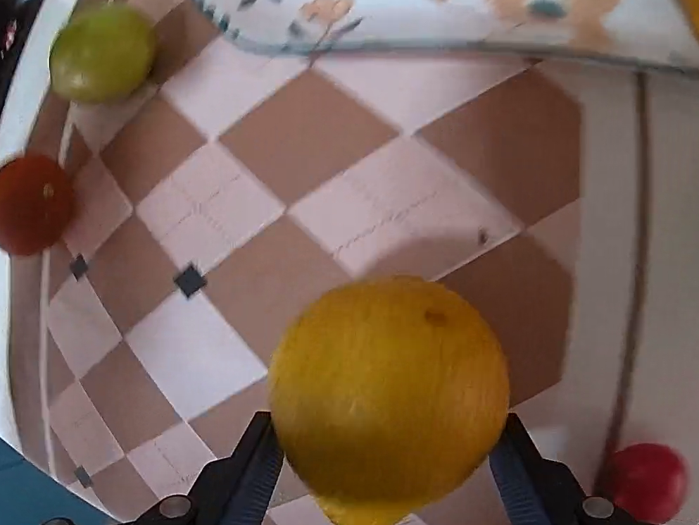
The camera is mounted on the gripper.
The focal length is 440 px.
(1) Is the breadth of the yellow lemon at [389, 376] smaller than 10 cm? Reply YES or NO.
Solution: YES.
(2) I'd like the distance from the camera to the yellow lemon at [389, 376]. I need it in centimeters.
Solution: 8.1 cm.
(3) Please compare the brown fruit at [29, 198] and the small red fruit at [643, 478] and say which is nearer to the camera.
Solution: The small red fruit.
